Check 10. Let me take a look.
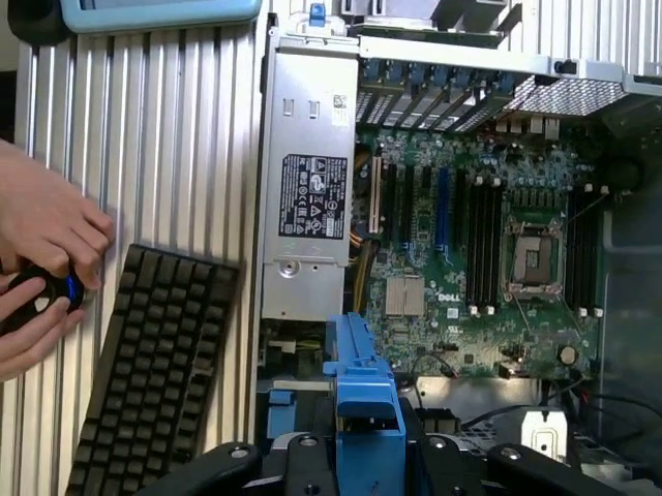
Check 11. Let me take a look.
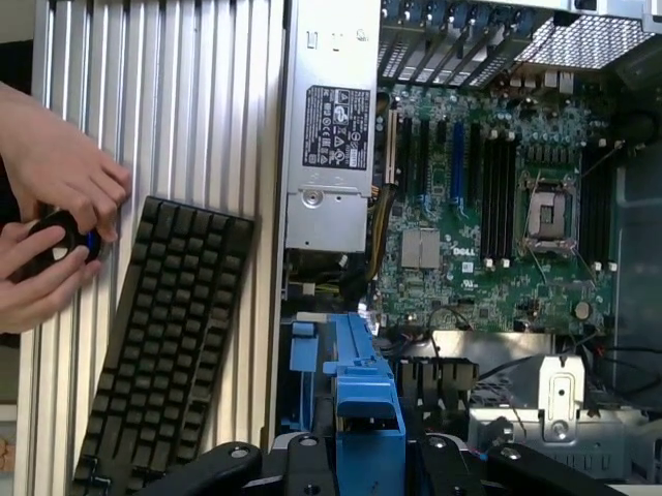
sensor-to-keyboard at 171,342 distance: 439mm.
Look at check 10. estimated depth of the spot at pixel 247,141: 480mm.
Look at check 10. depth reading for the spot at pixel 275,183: 315mm.
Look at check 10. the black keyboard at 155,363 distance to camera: 438mm.
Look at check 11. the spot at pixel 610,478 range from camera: 403mm.
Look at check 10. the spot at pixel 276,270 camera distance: 316mm.
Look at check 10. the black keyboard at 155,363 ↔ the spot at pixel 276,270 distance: 218mm.
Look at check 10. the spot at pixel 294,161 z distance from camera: 317mm.
